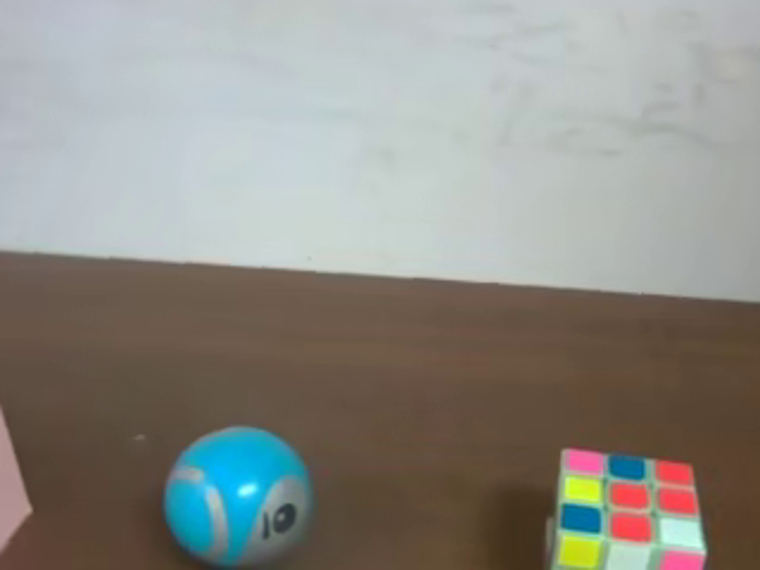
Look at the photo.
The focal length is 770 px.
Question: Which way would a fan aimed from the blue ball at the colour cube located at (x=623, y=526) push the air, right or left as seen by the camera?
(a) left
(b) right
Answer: (b) right

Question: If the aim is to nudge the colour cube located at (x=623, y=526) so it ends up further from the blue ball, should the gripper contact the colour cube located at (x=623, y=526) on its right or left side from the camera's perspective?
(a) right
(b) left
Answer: (b) left

